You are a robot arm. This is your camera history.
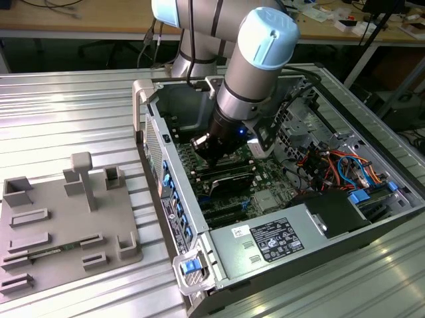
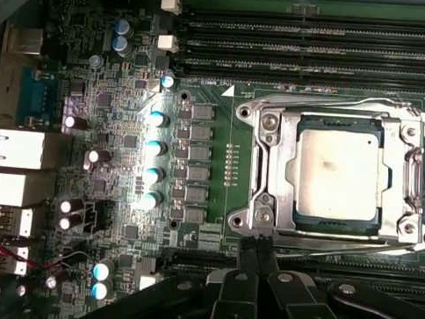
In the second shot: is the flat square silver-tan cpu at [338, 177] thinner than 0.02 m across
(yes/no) no
